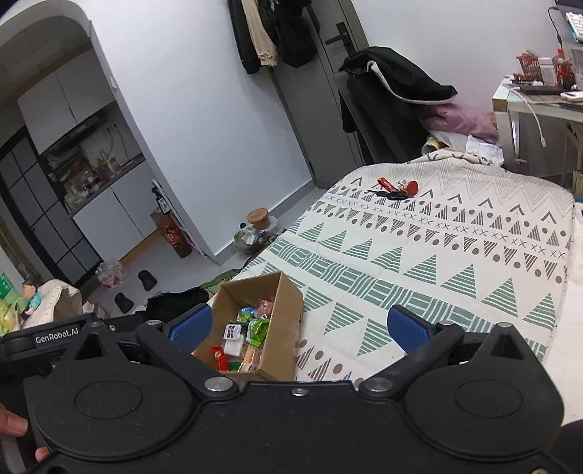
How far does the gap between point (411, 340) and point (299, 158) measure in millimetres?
1830

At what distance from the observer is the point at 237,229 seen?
1.650 metres

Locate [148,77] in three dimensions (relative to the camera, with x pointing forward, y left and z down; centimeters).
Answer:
(106.7, 78.5, -84.4)

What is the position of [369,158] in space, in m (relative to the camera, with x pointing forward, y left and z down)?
(1.039, -0.283, -0.330)

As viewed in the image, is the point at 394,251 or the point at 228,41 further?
the point at 228,41

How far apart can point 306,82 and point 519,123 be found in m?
1.153

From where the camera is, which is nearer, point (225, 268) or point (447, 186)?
point (447, 186)

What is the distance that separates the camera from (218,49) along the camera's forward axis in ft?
4.077

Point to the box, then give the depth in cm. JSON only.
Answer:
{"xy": [288, 310], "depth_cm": 44.0}

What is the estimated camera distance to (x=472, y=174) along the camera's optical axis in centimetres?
59.2

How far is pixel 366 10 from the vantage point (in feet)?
2.753

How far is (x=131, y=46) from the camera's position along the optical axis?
93.5 centimetres

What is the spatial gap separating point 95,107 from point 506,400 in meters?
2.878

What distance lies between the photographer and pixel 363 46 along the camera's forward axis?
3.251 ft

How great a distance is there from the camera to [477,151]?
0.682 m

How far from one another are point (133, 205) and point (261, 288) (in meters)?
2.271

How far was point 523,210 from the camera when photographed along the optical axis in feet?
1.441

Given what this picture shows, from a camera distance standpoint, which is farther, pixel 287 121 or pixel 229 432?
pixel 287 121
